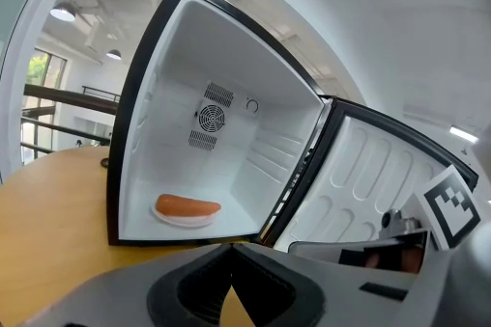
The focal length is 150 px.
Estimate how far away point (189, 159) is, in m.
0.454
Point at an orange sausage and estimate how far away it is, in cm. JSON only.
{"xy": [167, 204], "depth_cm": 31.8}
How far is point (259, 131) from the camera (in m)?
0.501
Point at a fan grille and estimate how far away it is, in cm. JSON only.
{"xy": [211, 117], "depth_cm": 42.5}
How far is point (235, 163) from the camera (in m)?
0.542
